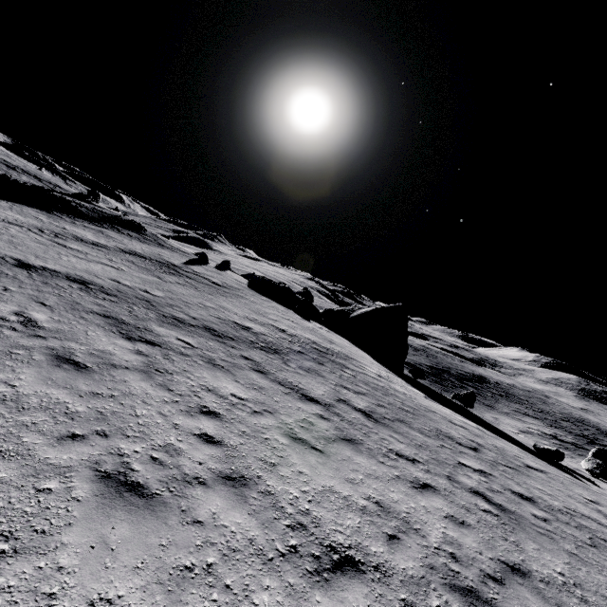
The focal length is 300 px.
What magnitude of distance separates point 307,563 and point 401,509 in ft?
9.76

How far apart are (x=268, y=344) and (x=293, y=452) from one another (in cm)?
842

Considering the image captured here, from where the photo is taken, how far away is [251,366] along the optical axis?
37.3 feet

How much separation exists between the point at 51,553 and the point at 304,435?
17.9 ft

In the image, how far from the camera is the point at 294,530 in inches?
193

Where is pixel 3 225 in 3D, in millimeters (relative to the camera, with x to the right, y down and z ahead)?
(-18313, -4774, 18516)

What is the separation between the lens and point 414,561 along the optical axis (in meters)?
5.23

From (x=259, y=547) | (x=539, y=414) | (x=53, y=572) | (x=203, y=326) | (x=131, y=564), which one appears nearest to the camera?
(x=53, y=572)

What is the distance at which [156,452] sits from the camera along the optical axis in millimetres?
5383

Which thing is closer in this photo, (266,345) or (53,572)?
(53,572)

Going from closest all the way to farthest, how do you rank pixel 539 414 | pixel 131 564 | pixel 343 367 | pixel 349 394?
1. pixel 131 564
2. pixel 349 394
3. pixel 343 367
4. pixel 539 414

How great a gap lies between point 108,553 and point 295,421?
17.7 feet

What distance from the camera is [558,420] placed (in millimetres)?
53500

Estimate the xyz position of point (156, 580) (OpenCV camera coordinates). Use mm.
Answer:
(-1689, 3178, 3477)

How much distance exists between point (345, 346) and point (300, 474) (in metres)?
19.0

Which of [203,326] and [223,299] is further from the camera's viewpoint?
[223,299]

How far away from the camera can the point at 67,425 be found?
17.1 feet

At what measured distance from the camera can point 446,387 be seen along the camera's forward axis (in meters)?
50.9

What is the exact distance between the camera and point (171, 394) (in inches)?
292

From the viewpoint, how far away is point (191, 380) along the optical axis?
8.48 meters

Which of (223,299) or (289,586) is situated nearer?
(289,586)

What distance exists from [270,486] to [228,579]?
191cm

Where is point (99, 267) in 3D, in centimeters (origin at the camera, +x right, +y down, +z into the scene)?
(-1168, -203, 1734)
